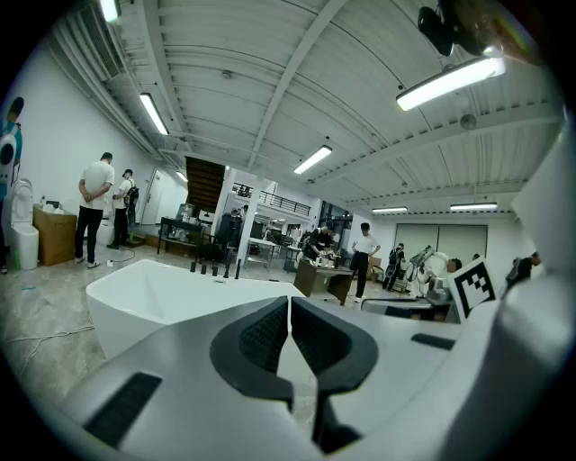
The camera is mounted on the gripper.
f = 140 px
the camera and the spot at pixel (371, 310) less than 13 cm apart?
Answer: No
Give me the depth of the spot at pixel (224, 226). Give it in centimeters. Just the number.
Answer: 380.8
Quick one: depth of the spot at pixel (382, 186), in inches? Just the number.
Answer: 126.8
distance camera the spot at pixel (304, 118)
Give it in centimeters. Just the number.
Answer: 179.5
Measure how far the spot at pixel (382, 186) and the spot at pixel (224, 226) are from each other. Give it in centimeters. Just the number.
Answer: 462.7
